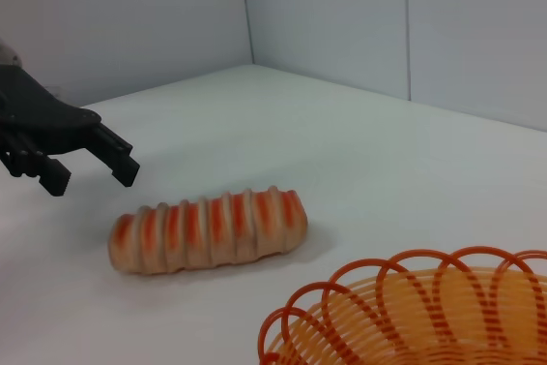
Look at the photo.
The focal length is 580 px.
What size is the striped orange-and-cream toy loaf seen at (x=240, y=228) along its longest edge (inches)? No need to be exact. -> around 6 in
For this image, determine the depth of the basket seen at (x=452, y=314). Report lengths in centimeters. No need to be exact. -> The camera is 31 cm from the basket seen at (x=452, y=314).
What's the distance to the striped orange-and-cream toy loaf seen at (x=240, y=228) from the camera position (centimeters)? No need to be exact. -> Around 42 cm.
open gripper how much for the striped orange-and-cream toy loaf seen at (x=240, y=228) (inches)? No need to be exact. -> Roughly 2 in.
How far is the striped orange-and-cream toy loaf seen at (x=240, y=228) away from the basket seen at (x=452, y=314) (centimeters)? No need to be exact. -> The distance is about 16 cm.
